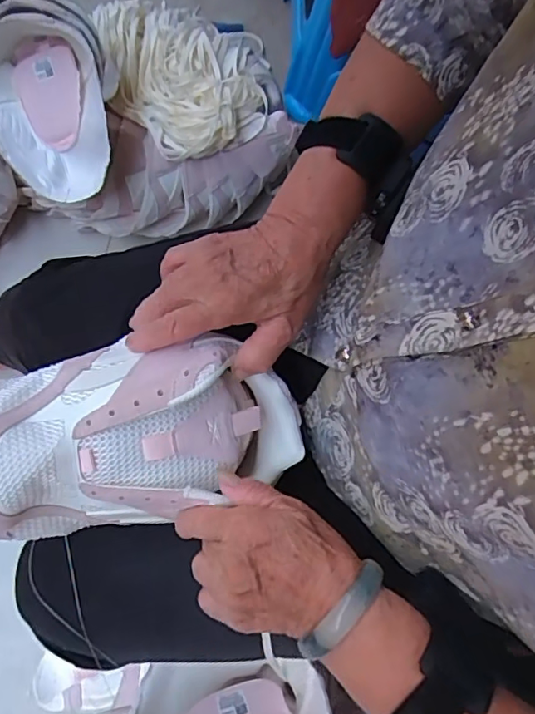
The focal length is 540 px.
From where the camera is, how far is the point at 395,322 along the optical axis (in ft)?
0.948

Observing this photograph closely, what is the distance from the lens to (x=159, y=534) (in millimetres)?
387

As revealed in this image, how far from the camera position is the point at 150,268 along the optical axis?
1.525ft

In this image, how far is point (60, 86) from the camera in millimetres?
642

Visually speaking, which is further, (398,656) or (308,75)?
(308,75)

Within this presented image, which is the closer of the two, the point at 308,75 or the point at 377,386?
the point at 377,386

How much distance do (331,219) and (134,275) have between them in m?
0.195

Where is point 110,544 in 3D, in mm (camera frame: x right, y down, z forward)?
(-113, 134, 383)

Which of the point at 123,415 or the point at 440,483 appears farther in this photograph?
the point at 123,415

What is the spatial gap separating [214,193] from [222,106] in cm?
11.7

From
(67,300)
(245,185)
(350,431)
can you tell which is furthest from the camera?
(245,185)

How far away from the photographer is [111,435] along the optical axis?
33.7 centimetres

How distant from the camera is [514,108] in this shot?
25.6cm

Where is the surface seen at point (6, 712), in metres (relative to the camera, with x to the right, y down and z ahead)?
(-0.345, 0.467, 0.700)

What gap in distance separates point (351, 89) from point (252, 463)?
0.856 feet

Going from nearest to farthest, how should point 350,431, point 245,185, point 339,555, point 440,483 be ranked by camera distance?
point 440,483
point 339,555
point 350,431
point 245,185

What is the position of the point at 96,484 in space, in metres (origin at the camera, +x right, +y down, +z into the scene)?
(-0.111, 0.082, 0.341)

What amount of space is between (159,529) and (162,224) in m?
0.523

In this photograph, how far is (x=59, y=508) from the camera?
1.181 feet

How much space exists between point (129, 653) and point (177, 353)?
228 mm

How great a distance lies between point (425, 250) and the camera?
0.950ft

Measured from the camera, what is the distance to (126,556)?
0.385m

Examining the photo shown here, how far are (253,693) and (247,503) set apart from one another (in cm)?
25.0
